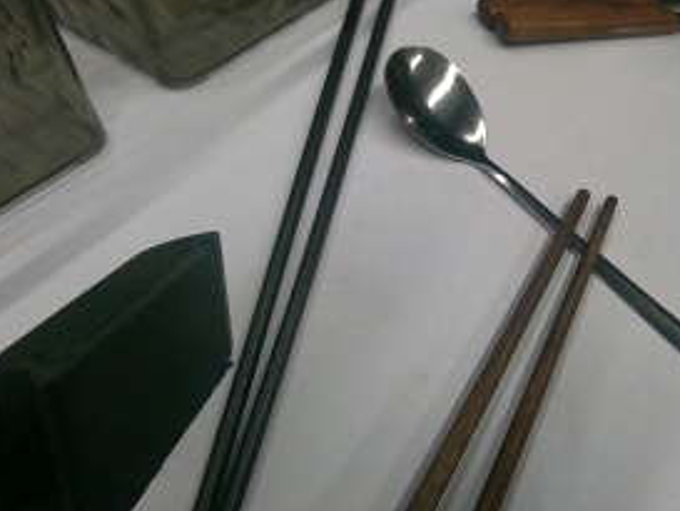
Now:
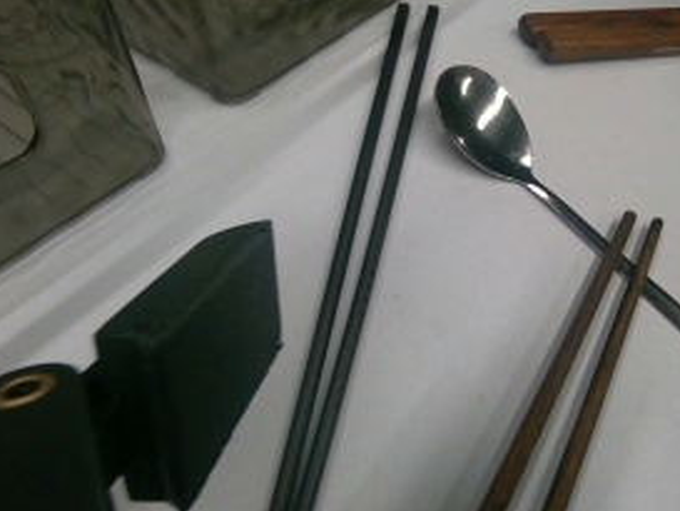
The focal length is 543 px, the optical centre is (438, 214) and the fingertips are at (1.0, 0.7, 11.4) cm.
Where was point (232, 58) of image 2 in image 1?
[179, 42]
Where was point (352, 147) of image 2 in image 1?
[301, 131]
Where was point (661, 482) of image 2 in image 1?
[608, 460]
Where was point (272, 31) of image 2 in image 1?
[220, 13]
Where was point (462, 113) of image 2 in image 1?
[411, 93]
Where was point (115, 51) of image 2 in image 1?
[42, 29]
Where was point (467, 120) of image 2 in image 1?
[417, 100]
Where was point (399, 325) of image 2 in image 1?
[343, 307]
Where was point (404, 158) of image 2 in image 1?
[355, 140]
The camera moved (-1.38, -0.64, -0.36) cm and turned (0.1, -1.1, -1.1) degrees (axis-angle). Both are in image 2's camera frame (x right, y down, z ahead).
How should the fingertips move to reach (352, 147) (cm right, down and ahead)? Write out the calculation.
Match in image 1: (301, 131)
Lens distortion: small
Corrected for the turn = (301, 131) rotated by (-0.1, 1.1, 1.1) degrees = (314, 130)
Parallax in x = 314 - 352 = -38 px
Pixels from centre = 314 - 438 = -124 px
Depth = (focal length · move right - pixels from centre · move ahead) / parallax = (543 · (-1.38) - (-124) · (-0.36)) / (-38) = (-749.34 - 44.64) / (-38) = -793.98 / (-38) = 20.9 cm
Right of the camera = (x - centre x) · depth / focal length = (352 - 438) · 20.9 / 543 = -3.3 cm
Down from the camera = (y - centre y) · depth / focal length = (147 - 214) · 20.9 / 543 = -2.6 cm
Offset = (right, down, depth) - fingertips = (-3.3, -2.6, 20.9) - (1.0, 0.7, 11.4) = (-4.3, -3.3, 9.5) cm
Between the fingers? no
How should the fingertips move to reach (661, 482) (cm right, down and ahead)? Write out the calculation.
Match in image 1: (608, 460)
Lens distortion: small
Corrected for the turn = (608, 460) rotated by (-0.1, 1.1, 1.1) degrees = (615, 466)
Parallax in x = 615 - 661 = -46 px
Pixels from centre = 615 - 438 = 177 px
Depth = (focal length · move right - pixels from centre · move ahead) / parallax = (543 · (-1.38) - 177 · (-0.36)) / (-46) = (-749.34 - (-63.72)) / (-46) = -685.62 / (-46) = 14.9 cm
Right of the camera = (x - centre x) · depth / focal length = (661 - 438) · 14.9 / 543 = 6.1 cm
Down from the camera = (y - centre y) · depth / focal length = (482 - 214) · 14.9 / 543 = 7.4 cm
Offset = (right, down, depth) - fingertips = (6.1, 7.4, 14.9) - (1.0, 0.7, 11.4) = (5.1, 6.7, 3.5) cm
Between the fingers? no
